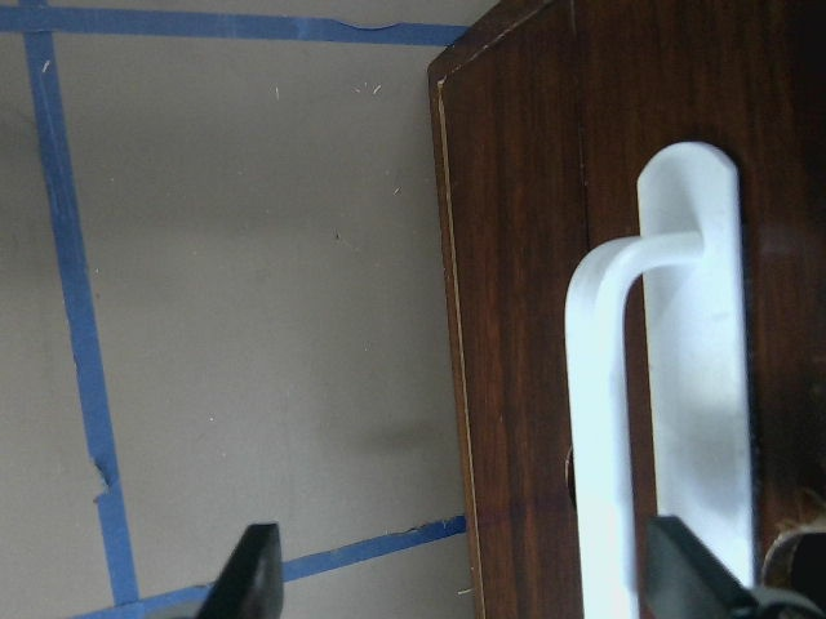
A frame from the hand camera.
Distance from the fingertips to the handle at pixel (x=687, y=186): 10.4 cm.
